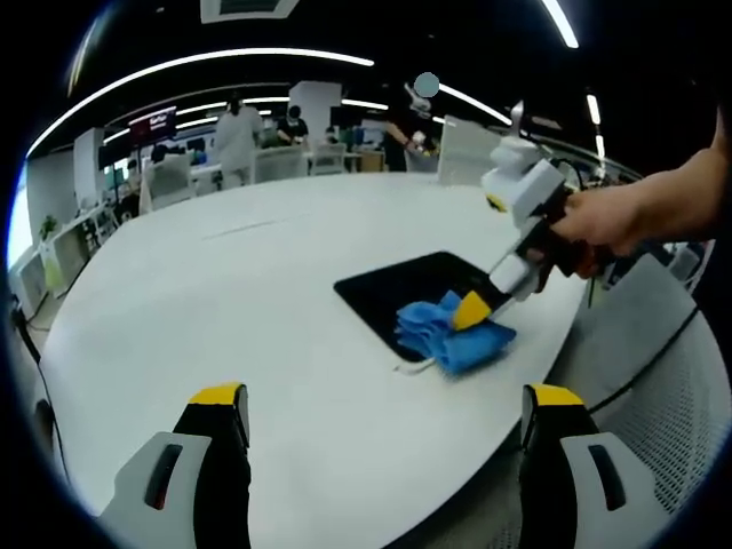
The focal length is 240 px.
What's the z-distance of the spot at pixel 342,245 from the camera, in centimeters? 43.3 cm
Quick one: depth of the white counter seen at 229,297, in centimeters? 27.8 cm
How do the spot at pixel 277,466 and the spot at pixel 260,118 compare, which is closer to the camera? the spot at pixel 277,466
